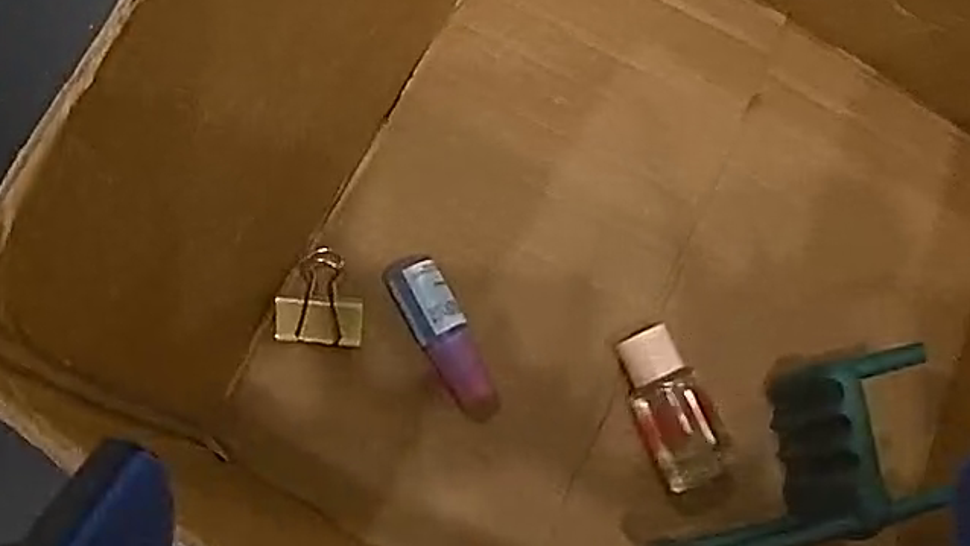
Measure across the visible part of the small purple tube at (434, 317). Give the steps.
Actual size ≈ 6.4 cm
Endpoints: (403, 260), (487, 415)
Size in pixels = √((487 − 403)² + (415 − 260)²) = 176 px
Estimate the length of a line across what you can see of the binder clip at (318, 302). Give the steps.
Actual size ≈ 3.7 cm
Endpoints: (316, 344), (323, 246)
Size in pixels = √((323 − 316)² + (344 − 246)²) = 98 px
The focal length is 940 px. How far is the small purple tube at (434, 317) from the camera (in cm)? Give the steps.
Distance from the camera = focal length × actual size / size in pixels = 940 × 6.4 / 176 = 34.2 cm
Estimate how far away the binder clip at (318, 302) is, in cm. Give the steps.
Distance from the camera = focal length × actual size / size in pixels = 940 × 3.7 / 98 = 35.5 cm
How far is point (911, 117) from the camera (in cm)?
41.3
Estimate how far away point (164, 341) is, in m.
0.240
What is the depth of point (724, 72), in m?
0.403
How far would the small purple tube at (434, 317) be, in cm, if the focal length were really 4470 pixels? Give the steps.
Distance from the camera = focal length × actual size / size in pixels = 4470 × 6.4 / 176 = 162.5 cm
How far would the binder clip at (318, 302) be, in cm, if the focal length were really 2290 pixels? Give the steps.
Distance from the camera = focal length × actual size / size in pixels = 2290 × 3.7 / 98 = 86.5 cm
